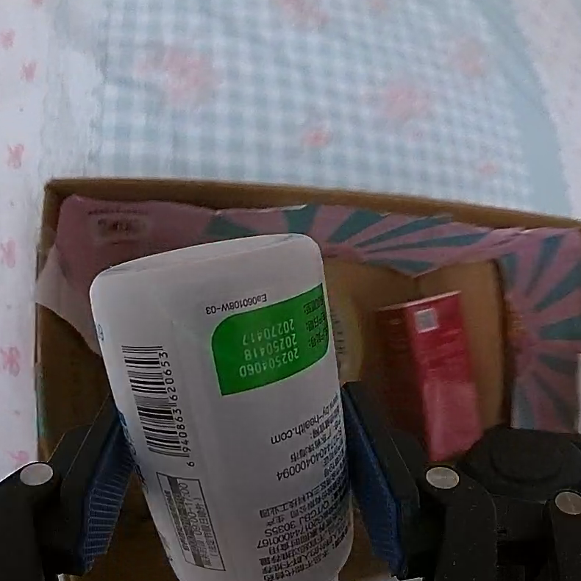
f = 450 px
Distance between the green label at (x=272, y=343) and the open cardboard box at (x=54, y=341) please
A rough figure will do. Say it as you would aloud. -> Four inches.
Tell me which of the green label and the open cardboard box is more distant from the lens. -> The open cardboard box.
